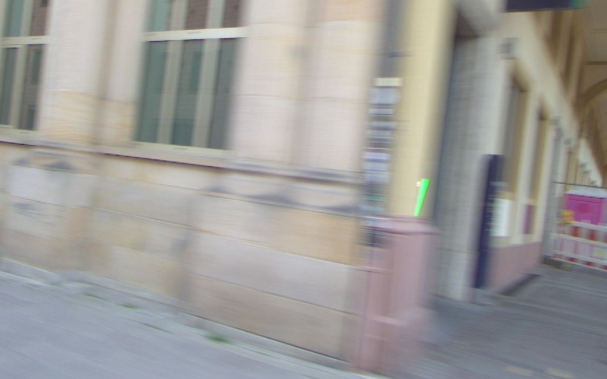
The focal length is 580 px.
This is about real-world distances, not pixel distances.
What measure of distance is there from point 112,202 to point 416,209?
11.1ft

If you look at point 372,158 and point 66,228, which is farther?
point 66,228

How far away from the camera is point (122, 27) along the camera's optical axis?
6.63 meters

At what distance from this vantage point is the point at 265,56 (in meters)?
5.03

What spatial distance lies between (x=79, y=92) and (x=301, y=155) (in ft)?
9.95

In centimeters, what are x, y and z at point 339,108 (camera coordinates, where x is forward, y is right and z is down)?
(465, 28, -63)

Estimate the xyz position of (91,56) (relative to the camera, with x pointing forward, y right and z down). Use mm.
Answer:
(6438, -2429, -1461)

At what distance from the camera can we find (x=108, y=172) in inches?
257

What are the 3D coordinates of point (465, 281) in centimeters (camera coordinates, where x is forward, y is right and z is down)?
(768, 211, 116)

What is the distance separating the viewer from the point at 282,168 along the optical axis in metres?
5.02

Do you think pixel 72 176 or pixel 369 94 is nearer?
pixel 369 94

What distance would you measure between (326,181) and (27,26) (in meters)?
5.55

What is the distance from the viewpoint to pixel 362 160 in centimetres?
468

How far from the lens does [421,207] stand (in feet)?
16.4

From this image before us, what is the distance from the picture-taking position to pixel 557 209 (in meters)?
16.8

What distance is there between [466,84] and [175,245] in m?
4.35

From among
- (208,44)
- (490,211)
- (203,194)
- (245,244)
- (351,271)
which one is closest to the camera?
(351,271)

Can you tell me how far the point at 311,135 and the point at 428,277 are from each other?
1.58m

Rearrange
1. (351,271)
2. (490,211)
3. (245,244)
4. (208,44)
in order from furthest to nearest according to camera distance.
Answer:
(490,211)
(208,44)
(245,244)
(351,271)

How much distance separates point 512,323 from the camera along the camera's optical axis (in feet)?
22.9

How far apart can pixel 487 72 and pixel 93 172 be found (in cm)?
513

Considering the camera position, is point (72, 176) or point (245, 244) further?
point (72, 176)

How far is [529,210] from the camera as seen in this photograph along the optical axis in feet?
42.5
